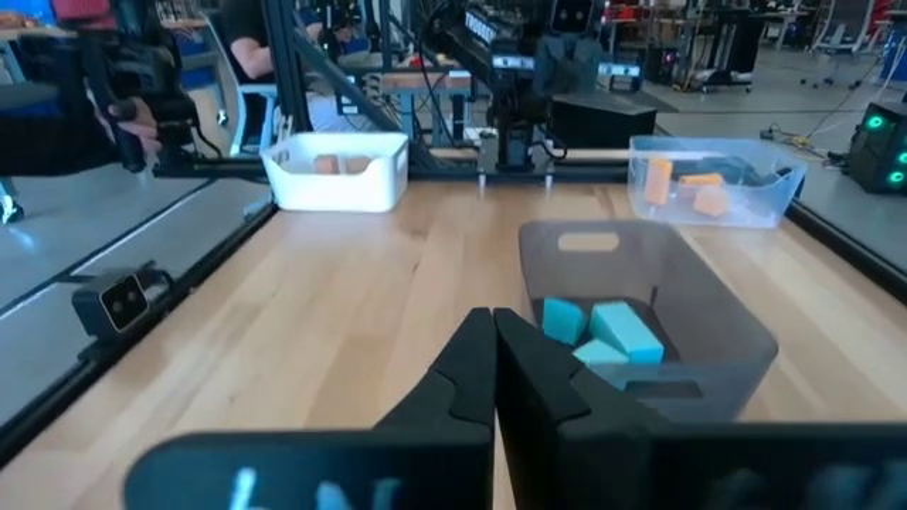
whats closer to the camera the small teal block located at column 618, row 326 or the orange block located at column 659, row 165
the small teal block
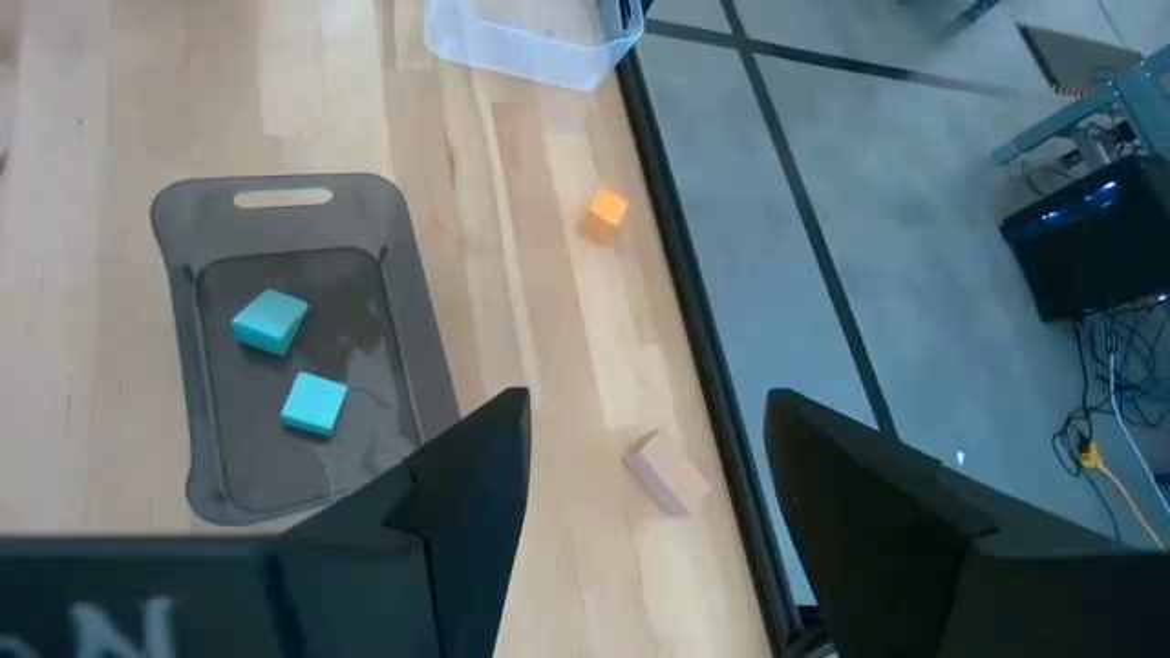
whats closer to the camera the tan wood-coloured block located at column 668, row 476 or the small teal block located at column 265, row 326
the small teal block
